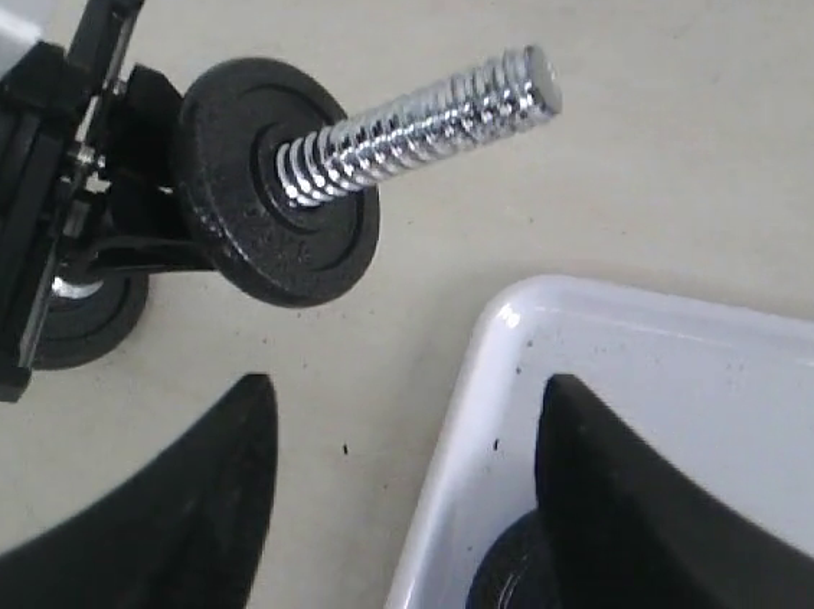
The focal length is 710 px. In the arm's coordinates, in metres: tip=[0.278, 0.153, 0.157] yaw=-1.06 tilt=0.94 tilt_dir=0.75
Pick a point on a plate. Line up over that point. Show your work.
Plate: pixel (507, 572)
Where the gripper would land: (531, 547)
Gap right in the picture ≈ -0.009 m
Gap up in the picture ≈ -0.008 m
Picture right, in the arm's axes = (cos(yaw), sin(yaw)) = (cos(-1.06), sin(-1.06)) = (0.489, -0.872)
Picture up, in the arm's axes = (-sin(yaw), cos(yaw)) = (0.872, 0.489)
Move = gap right * picture right + gap up * picture up = -0.009 * (0.489, -0.872) + (-0.008) * (0.872, 0.489) = (-0.011, 0.004) m
Goal = tip + move = (0.278, 0.153) + (-0.011, 0.004) = (0.267, 0.157) m
Length of the move = sqrt((-0.011)^2 + 0.004^2) = 0.012 m
Lined up before the move (within 0.02 m)? 0.012 < 0.02, so yes
